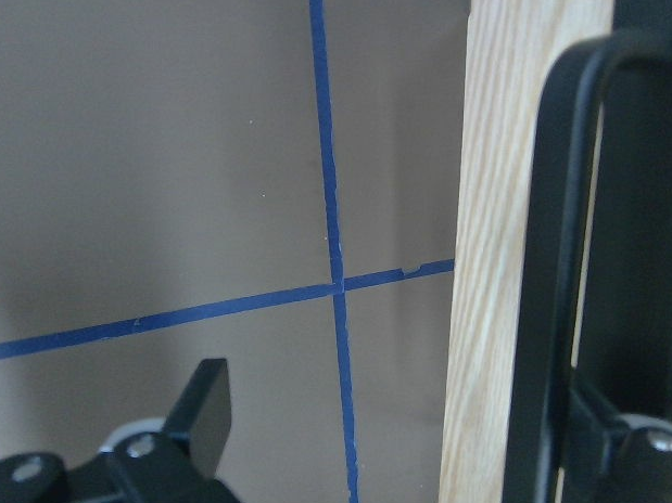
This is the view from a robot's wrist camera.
(1) Checking: how far is the point at column 663, row 197 from my camera right now (cm)?
Solution: 12.0 cm.
(2) Q: distance between the point at column 51, row 272 and the point at column 663, row 197 (cm)?
Solution: My estimate is 31.4 cm.
(3) Is the point at column 79, row 184 further away from the camera than the point at column 390, row 430?
Solution: No
(4) From the point at column 204, row 451, how far is the point at column 79, row 184 (cm)?
Solution: Roughly 23.8 cm in a straight line.
(5) Compare the depth of the point at column 204, row 451 and the point at column 51, row 272; which is closer to the camera?
Solution: Should be the point at column 204, row 451.
(6) How far is the point at column 65, row 228 from me, looking through this camera (cm)?
Solution: I'd say 30.6 cm.
(7) Say the depth of the point at column 75, row 126. Give it in cm.
Solution: Roughly 29.7 cm.
